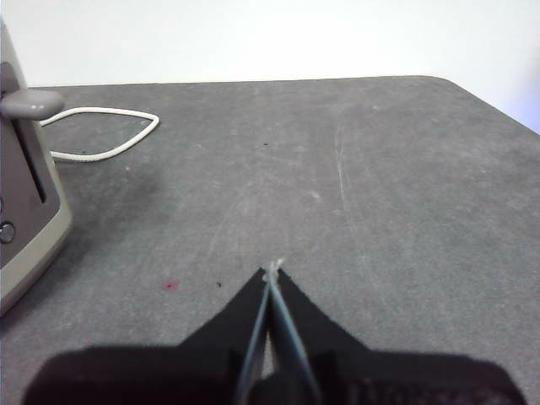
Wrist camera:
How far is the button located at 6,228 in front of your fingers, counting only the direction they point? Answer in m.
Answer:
0.10 metres
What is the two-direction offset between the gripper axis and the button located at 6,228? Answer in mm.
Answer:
169 millimetres to the left, 30 millimetres down
